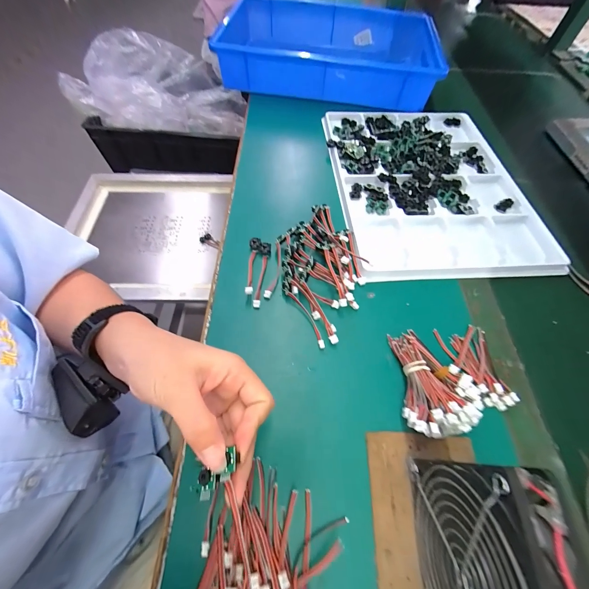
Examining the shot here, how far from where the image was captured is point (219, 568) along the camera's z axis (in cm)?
19.6

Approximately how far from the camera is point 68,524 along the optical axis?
23.9 cm

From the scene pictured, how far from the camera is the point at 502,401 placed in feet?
0.874

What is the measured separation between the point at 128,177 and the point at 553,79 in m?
1.172

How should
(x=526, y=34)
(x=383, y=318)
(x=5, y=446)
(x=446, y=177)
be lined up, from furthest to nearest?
(x=526, y=34) → (x=446, y=177) → (x=383, y=318) → (x=5, y=446)

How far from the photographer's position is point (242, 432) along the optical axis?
17.6cm

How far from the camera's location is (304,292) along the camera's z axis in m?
0.306

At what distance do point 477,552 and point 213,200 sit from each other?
32.60 inches

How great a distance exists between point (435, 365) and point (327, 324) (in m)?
0.117

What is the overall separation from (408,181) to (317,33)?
61.0 cm

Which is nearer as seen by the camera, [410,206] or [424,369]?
[424,369]

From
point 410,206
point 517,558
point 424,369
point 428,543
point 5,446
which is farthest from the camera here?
point 410,206

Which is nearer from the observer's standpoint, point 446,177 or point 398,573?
point 398,573

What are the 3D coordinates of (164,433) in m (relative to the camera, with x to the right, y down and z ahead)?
(-0.175, 0.188, 0.364)

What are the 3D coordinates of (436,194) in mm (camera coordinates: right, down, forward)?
(215, -151, 407)

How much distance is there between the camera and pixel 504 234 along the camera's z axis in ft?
1.239

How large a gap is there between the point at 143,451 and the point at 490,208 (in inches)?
23.00

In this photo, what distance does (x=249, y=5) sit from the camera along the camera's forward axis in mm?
658

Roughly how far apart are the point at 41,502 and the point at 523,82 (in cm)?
115.9

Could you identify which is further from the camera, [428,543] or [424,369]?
[424,369]

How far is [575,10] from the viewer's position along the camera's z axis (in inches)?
26.55

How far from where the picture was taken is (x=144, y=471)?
1.070ft

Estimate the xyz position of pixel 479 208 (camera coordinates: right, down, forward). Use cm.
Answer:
(27.4, -12.7, 39.9)
